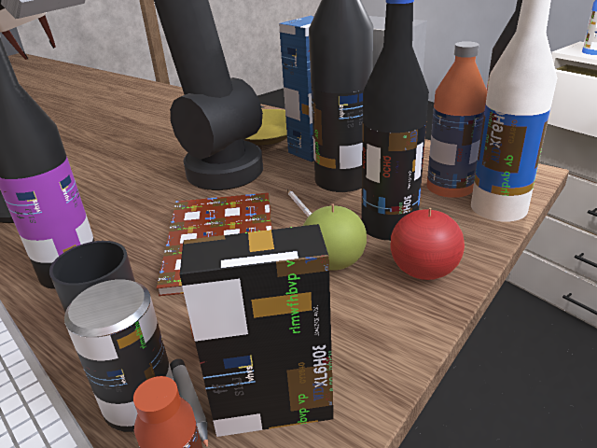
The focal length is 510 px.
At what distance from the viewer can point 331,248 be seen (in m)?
0.574

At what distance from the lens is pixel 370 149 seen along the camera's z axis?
0.610 metres

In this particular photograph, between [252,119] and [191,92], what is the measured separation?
100 mm

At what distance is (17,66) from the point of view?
155.1cm

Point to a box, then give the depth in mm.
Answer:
[261,326], 372 mm

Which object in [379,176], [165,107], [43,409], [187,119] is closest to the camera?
[43,409]

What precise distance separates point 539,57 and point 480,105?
0.350 feet

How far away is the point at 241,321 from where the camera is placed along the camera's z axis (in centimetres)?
36.7

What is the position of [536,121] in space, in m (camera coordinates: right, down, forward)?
(0.287, -0.123, 0.611)

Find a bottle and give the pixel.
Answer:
(393,127)

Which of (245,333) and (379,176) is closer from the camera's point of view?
(245,333)

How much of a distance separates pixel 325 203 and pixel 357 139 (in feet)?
0.345

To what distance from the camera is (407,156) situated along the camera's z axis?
600 mm

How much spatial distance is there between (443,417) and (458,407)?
6.1 centimetres

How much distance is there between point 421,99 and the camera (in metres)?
0.570

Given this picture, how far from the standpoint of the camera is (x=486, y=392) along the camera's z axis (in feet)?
5.029

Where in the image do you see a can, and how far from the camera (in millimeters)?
(117, 345), 384 millimeters

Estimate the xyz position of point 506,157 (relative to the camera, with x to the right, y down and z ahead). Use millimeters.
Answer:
(261, -84, 639)

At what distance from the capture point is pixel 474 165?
2.390 ft

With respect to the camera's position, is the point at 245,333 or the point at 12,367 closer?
the point at 245,333

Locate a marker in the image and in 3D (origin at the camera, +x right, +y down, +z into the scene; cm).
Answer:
(189, 396), at (-9.7, 15.4, 45.3)
